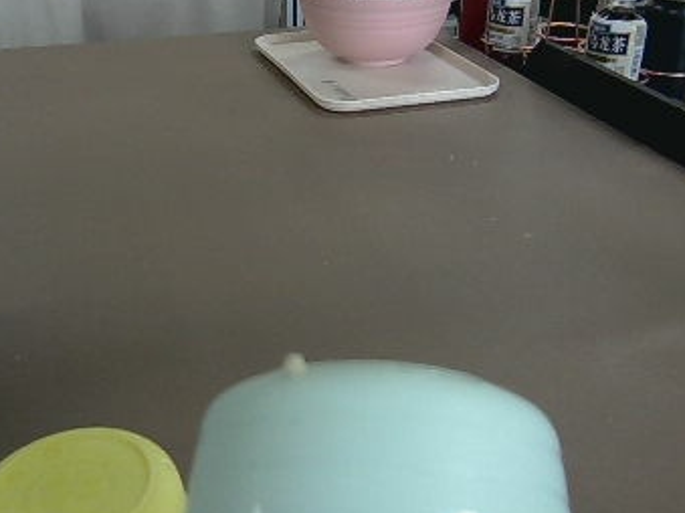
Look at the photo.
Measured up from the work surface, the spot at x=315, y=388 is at 0.249m.
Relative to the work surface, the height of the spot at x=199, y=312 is 0.000m.
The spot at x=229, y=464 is 0.241m above the work surface.
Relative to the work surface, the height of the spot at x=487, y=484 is 0.244m.
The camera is 0.332m above the work surface.
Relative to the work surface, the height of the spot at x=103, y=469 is 0.165m.
